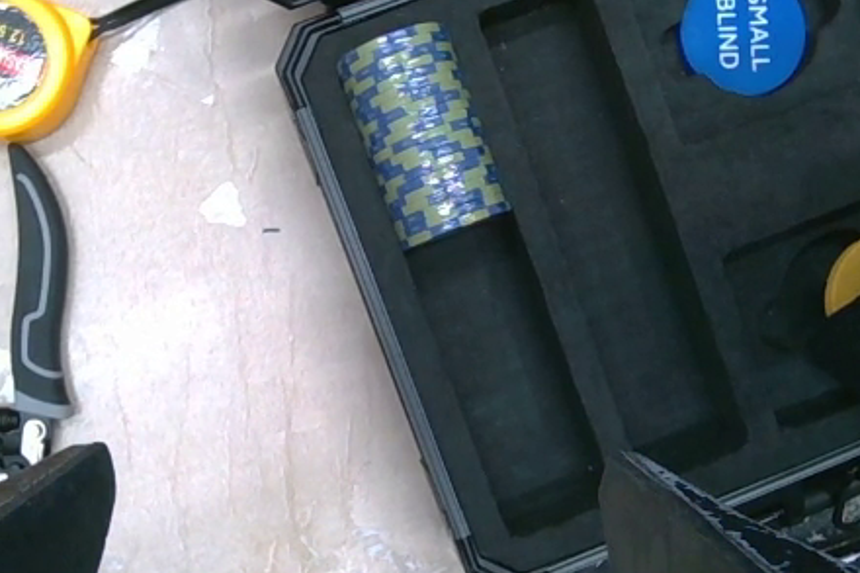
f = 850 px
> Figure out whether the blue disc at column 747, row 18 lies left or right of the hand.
right
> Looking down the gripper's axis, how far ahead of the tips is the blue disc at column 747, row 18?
about 21.1 cm
